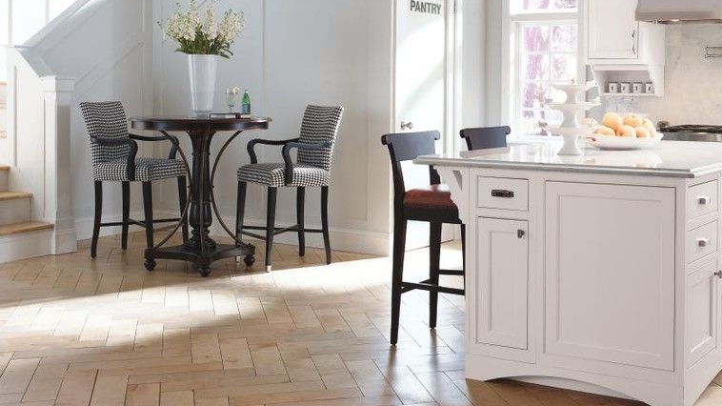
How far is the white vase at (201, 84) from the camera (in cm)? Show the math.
Opposite edges: (203, 54), (203, 114)
Physical span ≈ 39.7 cm
Span in the image = 114 − 54 = 60 px
Focal length ≈ 990 px
Depth = focal length × physical span ÷ span in the image = 990 × 39.7 ÷ 60 = 655.0 cm
